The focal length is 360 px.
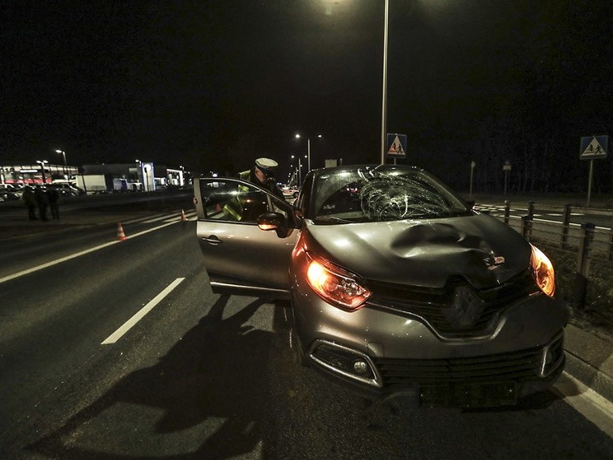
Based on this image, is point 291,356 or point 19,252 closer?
point 291,356

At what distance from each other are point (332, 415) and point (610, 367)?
228 centimetres

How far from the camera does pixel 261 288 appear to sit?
13.5 ft

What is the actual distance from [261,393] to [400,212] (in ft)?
6.55

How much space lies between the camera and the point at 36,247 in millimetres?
10470

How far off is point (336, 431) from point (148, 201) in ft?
126

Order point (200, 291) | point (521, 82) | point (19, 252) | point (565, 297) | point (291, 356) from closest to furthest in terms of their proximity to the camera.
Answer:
point (291, 356) < point (565, 297) < point (200, 291) < point (19, 252) < point (521, 82)

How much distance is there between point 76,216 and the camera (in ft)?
66.2

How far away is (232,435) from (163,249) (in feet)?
26.0

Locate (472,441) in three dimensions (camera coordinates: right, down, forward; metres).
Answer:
(1.06, 1.35, 2.27)

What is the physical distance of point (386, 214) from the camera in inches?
132

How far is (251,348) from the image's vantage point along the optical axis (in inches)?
145

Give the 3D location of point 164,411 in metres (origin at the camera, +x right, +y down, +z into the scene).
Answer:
(-1.06, 1.36, 2.69)

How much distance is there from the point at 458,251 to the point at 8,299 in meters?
6.59

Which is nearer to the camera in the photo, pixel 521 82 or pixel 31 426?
pixel 31 426

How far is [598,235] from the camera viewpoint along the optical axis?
30.9 feet

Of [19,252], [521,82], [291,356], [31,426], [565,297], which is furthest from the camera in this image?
[521,82]

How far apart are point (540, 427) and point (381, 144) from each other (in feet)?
37.8

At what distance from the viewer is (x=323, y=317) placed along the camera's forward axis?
228 cm

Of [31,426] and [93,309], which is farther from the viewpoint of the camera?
[93,309]

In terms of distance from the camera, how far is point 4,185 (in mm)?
61786

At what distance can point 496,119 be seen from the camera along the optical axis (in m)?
48.7

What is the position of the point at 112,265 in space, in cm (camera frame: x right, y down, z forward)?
(-419, 76, 774)
